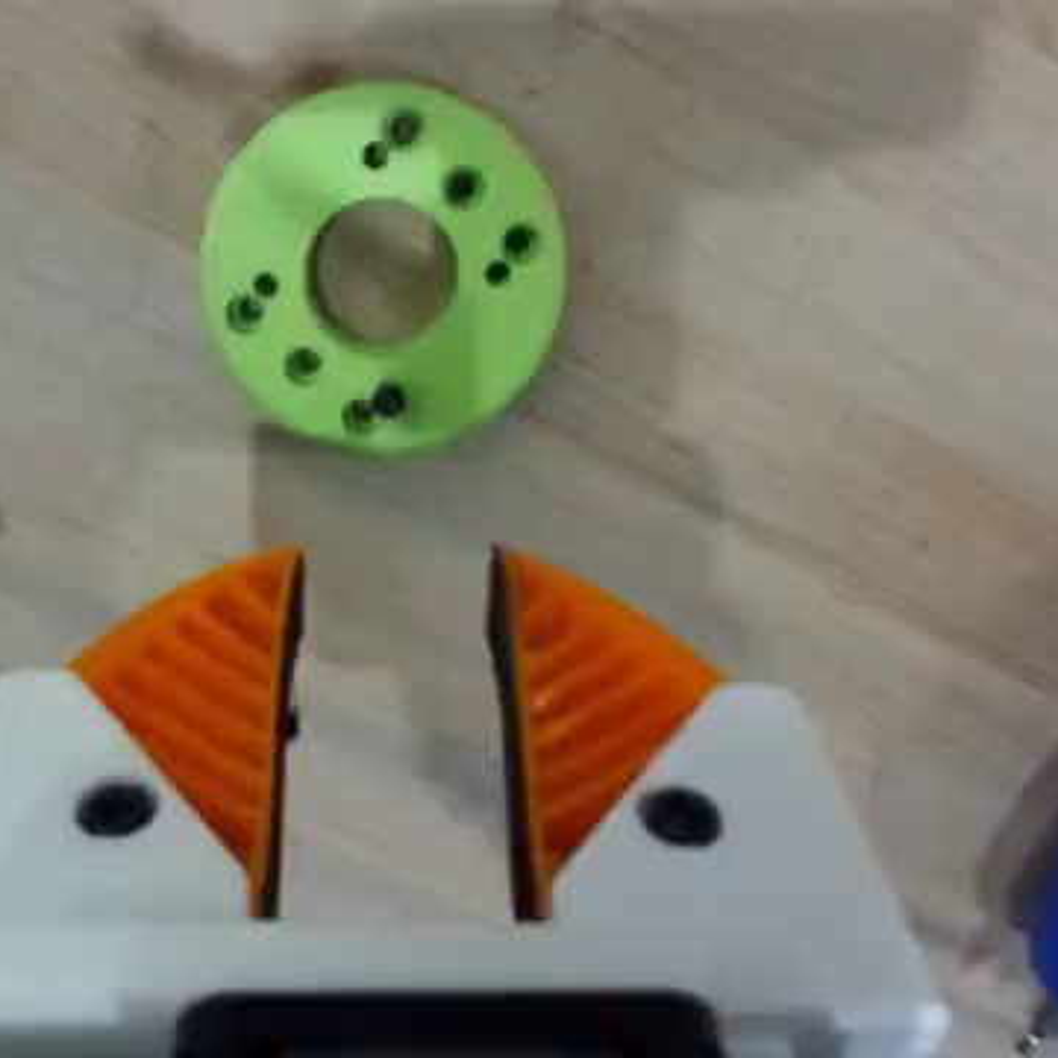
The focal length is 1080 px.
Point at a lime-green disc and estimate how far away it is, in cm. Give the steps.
Position in the image: (374, 142)
Opposite edges: (206, 221), (560, 310)
Span in the image = sqrt((560 - 206)^2 + (310 - 221)^2) = 365 px
Real span: about 8.6 cm
Distance from the camera = focal length * real span / span in the image = 1080 * 8.6 / 365 = 25.4 cm
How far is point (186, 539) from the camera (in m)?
0.302
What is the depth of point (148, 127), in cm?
26.4
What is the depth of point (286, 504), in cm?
29.8
